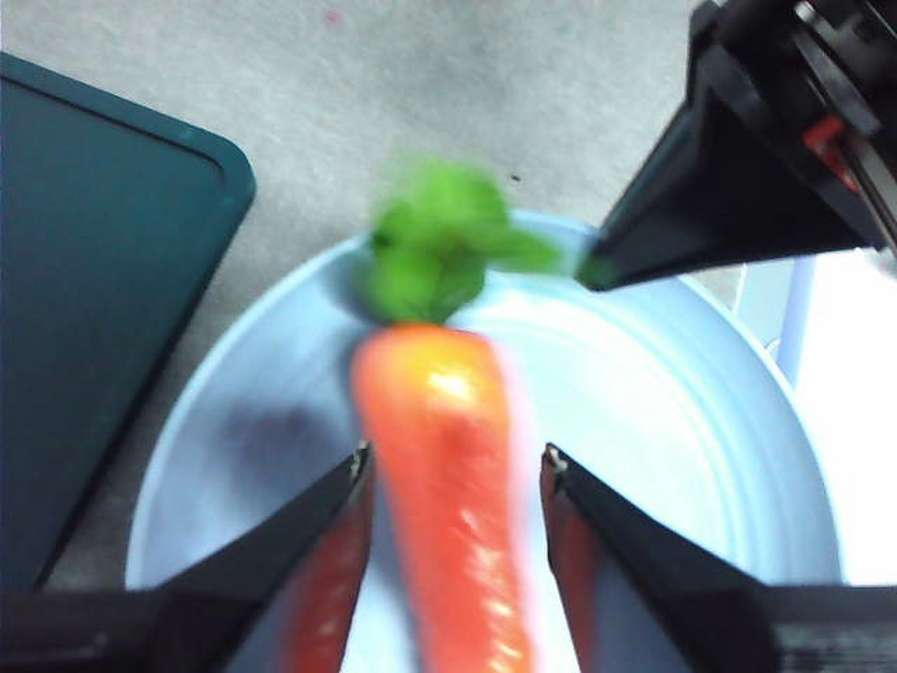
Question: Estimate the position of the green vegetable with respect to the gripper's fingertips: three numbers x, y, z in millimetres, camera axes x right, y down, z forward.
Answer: -5, -63, 77

